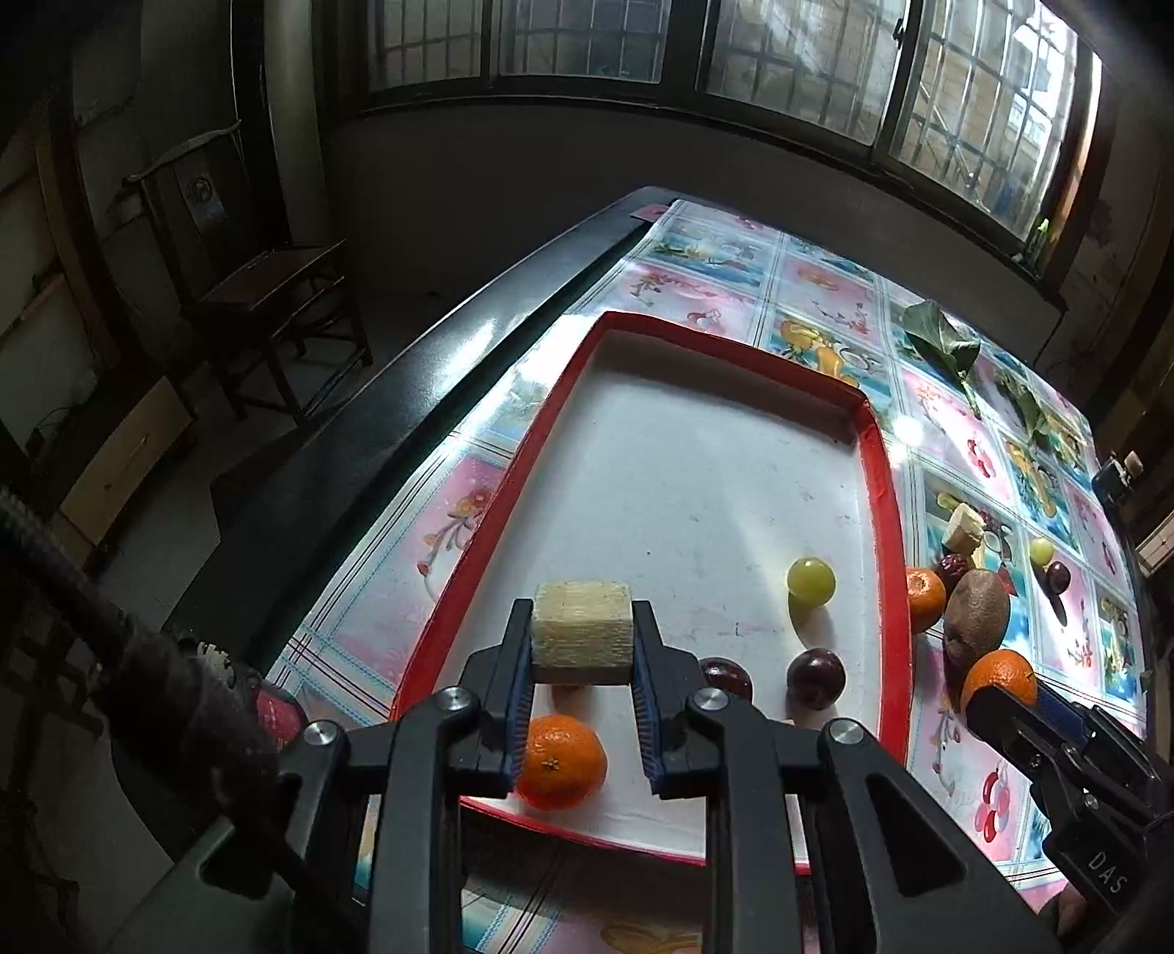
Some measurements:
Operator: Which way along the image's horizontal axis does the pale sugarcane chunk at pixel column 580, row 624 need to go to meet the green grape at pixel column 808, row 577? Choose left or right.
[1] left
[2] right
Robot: 2
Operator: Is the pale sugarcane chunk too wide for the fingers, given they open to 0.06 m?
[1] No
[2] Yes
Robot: 1
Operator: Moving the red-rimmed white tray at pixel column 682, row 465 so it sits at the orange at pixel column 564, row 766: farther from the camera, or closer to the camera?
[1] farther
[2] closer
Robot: 2
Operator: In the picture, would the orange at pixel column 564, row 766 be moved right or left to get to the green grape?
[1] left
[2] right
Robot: 2
